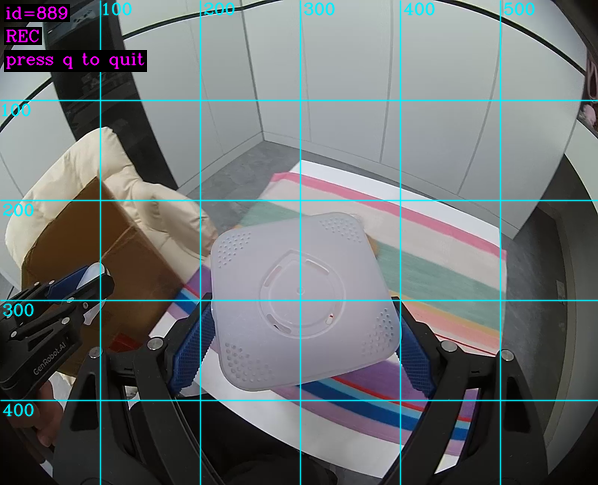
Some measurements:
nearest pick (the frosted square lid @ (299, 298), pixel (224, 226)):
frosted square lid @ (299, 298)
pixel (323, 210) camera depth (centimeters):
46.0
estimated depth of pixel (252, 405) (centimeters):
24.4
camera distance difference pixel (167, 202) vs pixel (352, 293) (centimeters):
32.5
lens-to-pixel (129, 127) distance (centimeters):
78.9
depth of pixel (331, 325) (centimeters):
9.0
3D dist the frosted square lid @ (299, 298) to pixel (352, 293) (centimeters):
2.3
